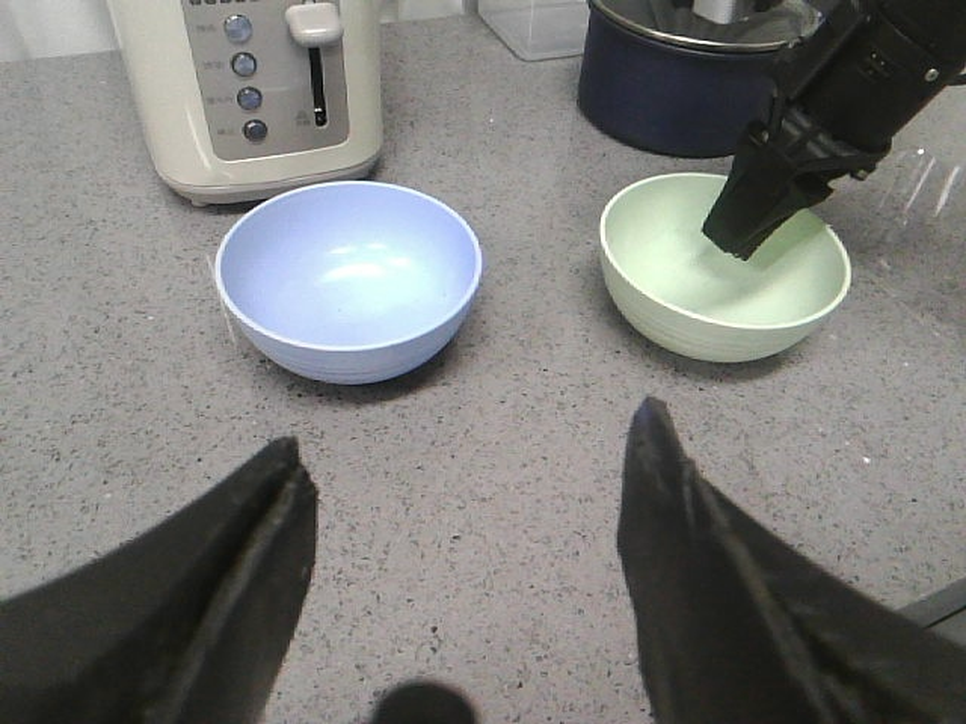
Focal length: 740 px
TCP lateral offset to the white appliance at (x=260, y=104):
left by 0.125 m
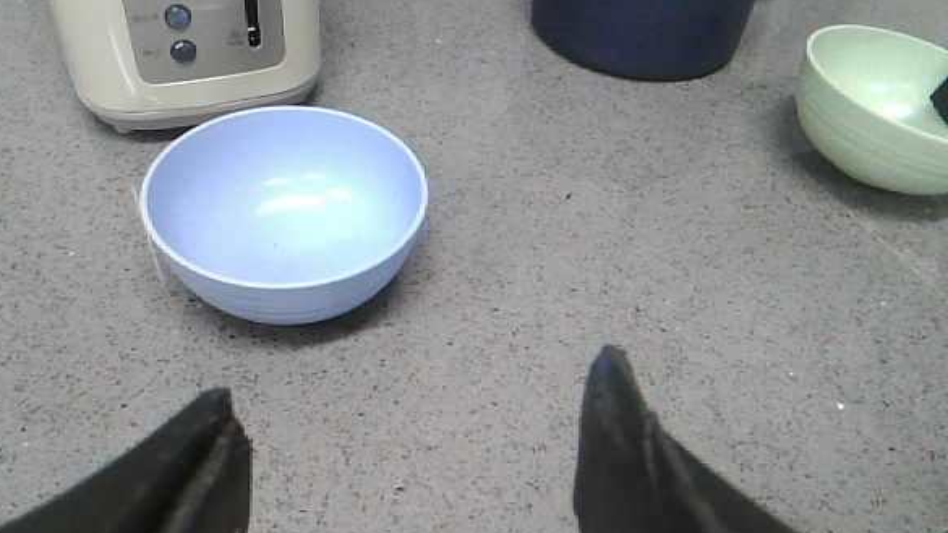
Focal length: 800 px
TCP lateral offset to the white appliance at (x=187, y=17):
left by 0.125 m
